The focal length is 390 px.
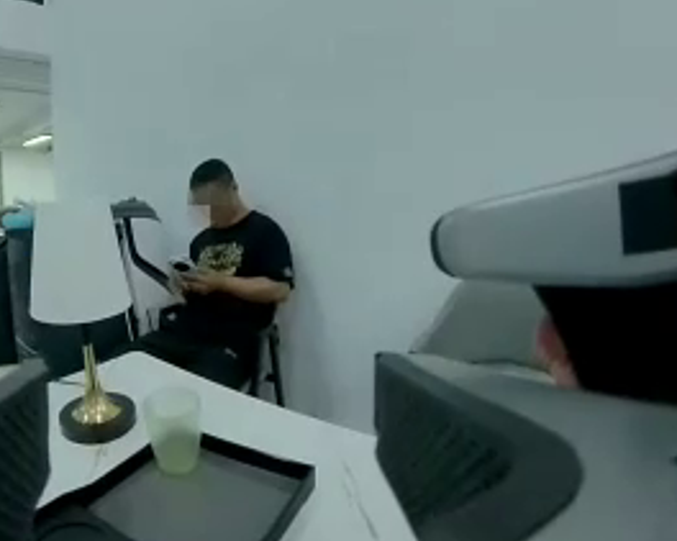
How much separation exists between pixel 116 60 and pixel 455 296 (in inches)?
84.92

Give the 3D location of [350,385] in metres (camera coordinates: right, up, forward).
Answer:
(0.054, -0.456, 1.609)

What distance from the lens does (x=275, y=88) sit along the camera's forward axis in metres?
1.442

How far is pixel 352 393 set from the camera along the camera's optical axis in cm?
161.4

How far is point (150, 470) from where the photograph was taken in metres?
0.491

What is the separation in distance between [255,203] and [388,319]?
0.703 metres

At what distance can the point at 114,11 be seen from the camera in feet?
5.662

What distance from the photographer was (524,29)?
42.25 inches

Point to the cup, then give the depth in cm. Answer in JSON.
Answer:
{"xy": [175, 426], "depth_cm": 45.2}

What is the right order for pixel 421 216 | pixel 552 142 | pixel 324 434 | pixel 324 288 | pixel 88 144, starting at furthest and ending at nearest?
1. pixel 88 144
2. pixel 324 288
3. pixel 421 216
4. pixel 552 142
5. pixel 324 434

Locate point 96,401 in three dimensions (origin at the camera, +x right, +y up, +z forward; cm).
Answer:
(-36.7, -23.1, 54.7)

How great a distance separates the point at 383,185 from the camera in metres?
1.377

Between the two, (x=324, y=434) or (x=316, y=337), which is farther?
(x=316, y=337)

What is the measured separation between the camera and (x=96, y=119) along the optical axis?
6.454ft

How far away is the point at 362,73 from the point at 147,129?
121.9 centimetres

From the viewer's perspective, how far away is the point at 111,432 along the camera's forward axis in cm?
54.3

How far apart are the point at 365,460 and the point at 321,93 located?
4.031 feet

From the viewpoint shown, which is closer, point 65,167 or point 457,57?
point 457,57
